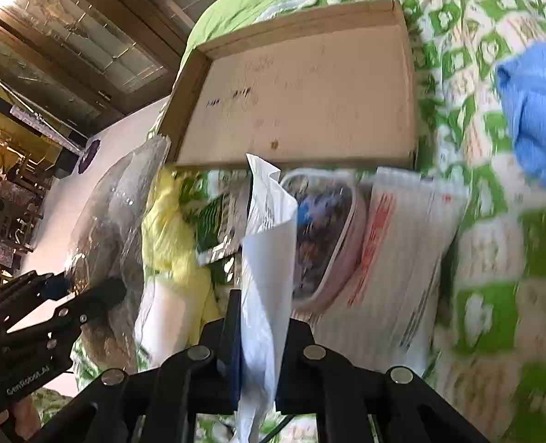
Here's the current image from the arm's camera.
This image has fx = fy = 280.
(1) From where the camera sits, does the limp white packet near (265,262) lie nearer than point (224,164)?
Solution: Yes
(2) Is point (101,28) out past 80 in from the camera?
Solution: No
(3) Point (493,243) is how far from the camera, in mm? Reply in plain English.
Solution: Point (493,243) is at a depth of 113 mm.
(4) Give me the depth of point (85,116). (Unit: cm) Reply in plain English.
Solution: Point (85,116) is at a depth of 180 cm.
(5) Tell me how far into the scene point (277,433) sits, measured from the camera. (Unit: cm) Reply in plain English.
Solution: The camera sees point (277,433) at a depth of 16 cm.
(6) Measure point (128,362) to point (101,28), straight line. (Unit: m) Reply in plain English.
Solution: The real-world distance between point (128,362) and point (101,28) is approximately 1.62 m.
